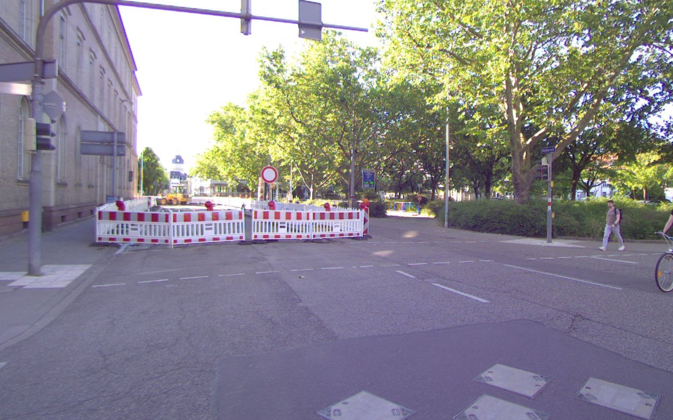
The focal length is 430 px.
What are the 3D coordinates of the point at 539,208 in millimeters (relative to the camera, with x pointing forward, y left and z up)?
(18071, -8789, 60)

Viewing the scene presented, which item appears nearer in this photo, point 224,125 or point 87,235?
point 87,235

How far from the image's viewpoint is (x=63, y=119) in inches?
736

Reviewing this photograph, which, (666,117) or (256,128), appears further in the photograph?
(256,128)

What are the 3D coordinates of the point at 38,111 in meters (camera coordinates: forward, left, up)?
(8.67, 5.79, 1.86)

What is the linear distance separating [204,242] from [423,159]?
33.4 meters

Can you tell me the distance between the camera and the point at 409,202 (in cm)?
4152

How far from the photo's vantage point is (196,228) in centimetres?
2084

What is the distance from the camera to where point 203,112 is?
3051 inches

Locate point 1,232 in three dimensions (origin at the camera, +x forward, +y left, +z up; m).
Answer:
(13.01, 9.59, -0.61)

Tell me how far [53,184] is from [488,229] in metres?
18.3

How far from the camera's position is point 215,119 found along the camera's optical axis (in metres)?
74.8

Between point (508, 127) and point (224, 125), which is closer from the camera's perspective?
point (508, 127)

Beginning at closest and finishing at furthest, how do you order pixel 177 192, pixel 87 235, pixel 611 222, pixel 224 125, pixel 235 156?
pixel 611 222, pixel 87 235, pixel 177 192, pixel 235 156, pixel 224 125

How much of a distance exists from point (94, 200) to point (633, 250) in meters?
26.8

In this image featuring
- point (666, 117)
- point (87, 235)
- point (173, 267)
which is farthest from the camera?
point (666, 117)

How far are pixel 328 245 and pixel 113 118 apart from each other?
27653 millimetres

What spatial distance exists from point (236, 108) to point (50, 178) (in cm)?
5979

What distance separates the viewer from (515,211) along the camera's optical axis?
59.3 feet

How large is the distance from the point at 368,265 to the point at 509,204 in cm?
1159

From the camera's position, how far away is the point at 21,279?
8.27 metres

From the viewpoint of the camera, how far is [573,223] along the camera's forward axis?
16931 millimetres

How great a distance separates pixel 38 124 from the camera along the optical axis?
8283 mm
